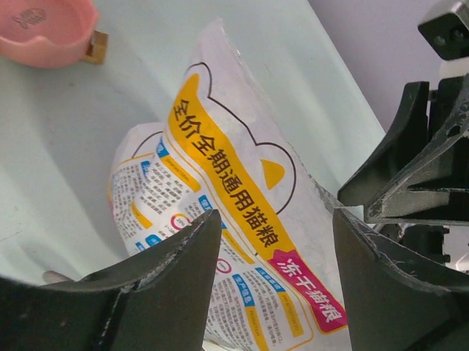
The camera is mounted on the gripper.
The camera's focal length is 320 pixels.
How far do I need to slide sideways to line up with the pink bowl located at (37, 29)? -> I'd say 294 millimeters to the left.
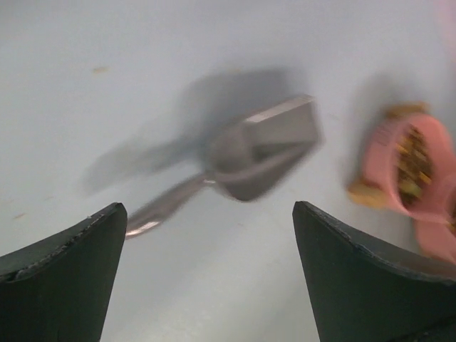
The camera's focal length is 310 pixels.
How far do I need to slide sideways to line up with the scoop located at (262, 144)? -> I'd say 52 millimeters to the right.
